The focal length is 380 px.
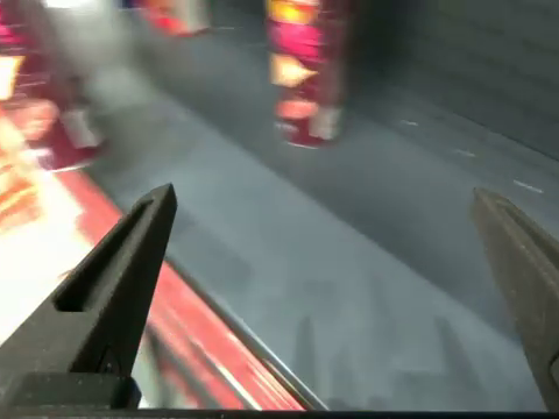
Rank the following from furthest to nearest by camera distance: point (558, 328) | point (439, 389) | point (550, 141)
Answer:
1. point (550, 141)
2. point (439, 389)
3. point (558, 328)

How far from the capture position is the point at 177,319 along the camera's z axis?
0.319 m

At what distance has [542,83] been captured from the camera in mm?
360

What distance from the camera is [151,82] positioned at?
1.637 ft

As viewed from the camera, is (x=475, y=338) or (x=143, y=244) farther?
(x=475, y=338)

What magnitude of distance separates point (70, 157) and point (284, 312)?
0.270m

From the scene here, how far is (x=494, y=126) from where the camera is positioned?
0.416 metres

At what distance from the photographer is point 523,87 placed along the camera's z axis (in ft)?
1.226

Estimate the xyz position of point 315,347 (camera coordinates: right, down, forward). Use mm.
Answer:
(28, 107, 294)

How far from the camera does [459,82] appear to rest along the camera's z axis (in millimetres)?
416

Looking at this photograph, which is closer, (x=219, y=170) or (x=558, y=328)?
(x=558, y=328)

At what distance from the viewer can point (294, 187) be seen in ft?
1.292

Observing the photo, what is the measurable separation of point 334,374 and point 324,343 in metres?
0.023

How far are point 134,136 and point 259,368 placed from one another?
28.9cm

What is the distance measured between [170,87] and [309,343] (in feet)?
1.191

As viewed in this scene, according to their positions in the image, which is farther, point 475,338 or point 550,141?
point 550,141

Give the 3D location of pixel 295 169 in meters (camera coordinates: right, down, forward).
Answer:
(0.017, -0.043, 0.409)

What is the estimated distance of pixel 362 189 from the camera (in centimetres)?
39.2

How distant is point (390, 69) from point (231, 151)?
0.228m

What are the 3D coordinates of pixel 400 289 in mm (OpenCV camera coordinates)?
(103, 68, 322)

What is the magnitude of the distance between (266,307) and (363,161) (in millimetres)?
197

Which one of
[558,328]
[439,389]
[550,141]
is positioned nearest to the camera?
[558,328]

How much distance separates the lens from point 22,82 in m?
0.328
